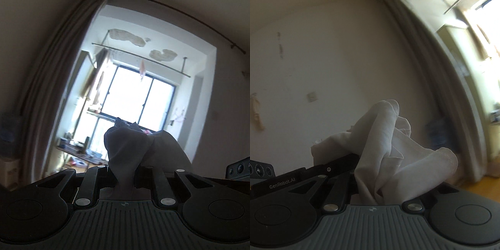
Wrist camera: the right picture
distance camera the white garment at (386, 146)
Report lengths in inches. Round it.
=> 3 inches
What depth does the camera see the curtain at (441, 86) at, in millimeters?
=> 1233 millimeters
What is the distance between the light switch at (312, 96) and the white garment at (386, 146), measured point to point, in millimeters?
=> 1240 millimeters
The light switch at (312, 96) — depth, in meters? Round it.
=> 1.17 meters
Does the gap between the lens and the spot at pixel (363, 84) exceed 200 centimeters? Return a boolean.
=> False
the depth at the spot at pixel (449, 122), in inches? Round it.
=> 49 inches
